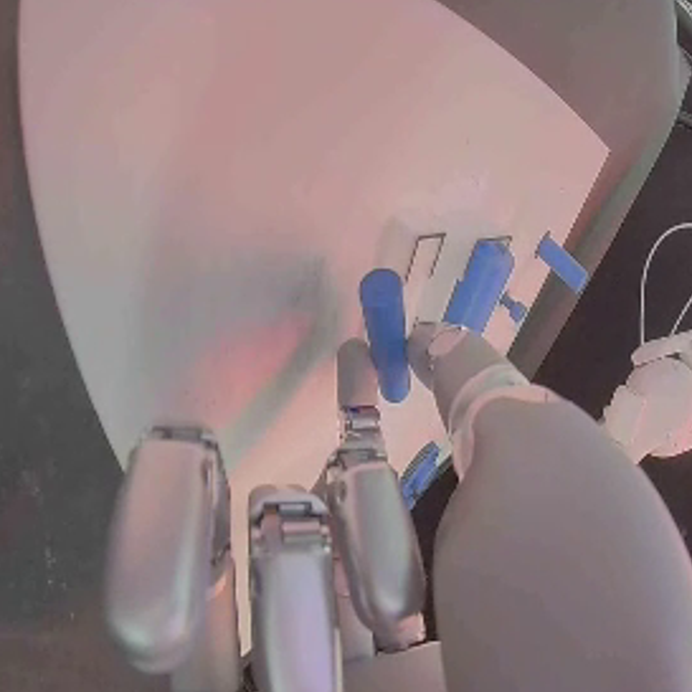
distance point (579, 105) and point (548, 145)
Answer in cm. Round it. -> ~4 centimeters
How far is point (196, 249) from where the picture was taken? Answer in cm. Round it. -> ~9 centimeters
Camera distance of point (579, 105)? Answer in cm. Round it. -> ~18 centimeters
